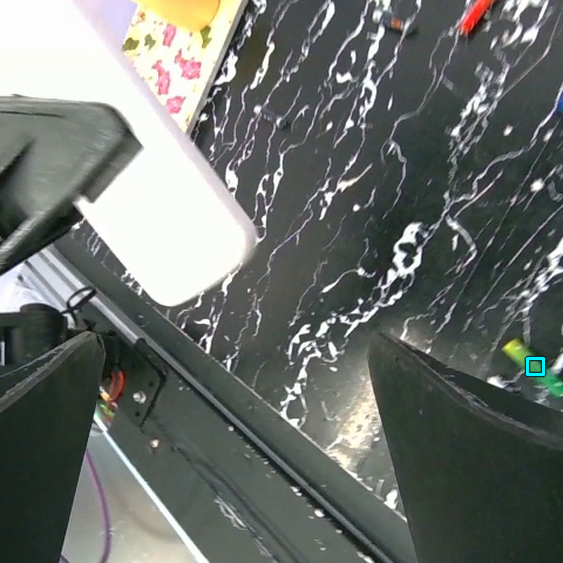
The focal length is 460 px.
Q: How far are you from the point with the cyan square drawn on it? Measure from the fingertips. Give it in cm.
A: 24.4cm.
